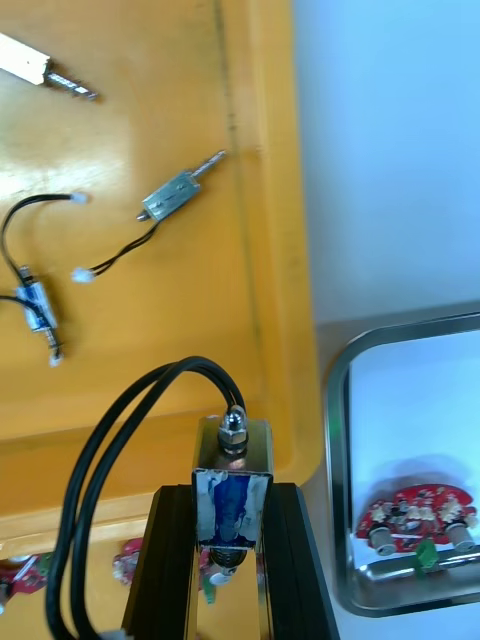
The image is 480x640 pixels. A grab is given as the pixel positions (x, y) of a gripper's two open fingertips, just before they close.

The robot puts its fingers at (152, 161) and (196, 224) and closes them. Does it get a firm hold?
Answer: Yes

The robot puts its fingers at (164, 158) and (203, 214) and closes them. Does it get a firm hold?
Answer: No

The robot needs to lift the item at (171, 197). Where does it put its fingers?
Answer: [[170, 159], [183, 225]]

